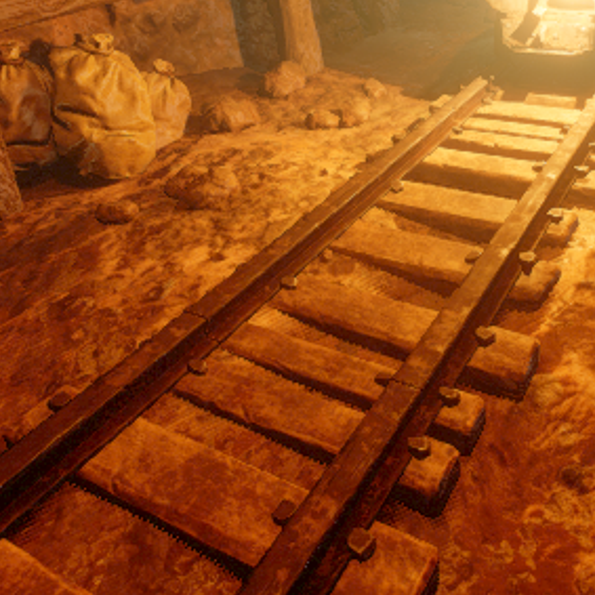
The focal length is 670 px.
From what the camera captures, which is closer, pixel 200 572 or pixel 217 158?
pixel 200 572

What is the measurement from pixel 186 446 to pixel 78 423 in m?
0.27

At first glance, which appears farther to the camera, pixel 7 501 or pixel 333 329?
pixel 333 329

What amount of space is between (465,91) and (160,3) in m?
2.38

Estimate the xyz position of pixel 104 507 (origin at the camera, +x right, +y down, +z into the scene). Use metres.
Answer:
(-0.45, 0.48, 1.80)

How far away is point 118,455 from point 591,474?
1.19 m

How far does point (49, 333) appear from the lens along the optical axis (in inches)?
95.5

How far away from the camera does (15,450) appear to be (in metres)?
1.78

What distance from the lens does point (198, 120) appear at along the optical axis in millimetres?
4422

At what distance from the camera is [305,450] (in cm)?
184

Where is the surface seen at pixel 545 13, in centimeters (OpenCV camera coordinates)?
(139, -158, 342)

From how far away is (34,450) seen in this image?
1770 mm

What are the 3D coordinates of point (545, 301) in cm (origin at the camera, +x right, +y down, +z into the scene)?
(85, 0, 225)

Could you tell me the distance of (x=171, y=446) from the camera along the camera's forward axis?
6.08ft

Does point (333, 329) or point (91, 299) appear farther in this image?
point (91, 299)

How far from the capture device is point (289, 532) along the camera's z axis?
1.49 meters

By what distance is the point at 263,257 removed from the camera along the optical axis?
7.87 ft

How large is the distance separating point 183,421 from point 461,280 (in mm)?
1012

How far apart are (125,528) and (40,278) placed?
1.31m

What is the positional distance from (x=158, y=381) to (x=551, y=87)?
305cm

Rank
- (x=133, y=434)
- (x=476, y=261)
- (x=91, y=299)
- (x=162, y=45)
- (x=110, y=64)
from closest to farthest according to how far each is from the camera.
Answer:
(x=133, y=434), (x=476, y=261), (x=91, y=299), (x=110, y=64), (x=162, y=45)

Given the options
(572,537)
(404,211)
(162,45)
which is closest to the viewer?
(572,537)

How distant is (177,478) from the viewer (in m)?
1.77
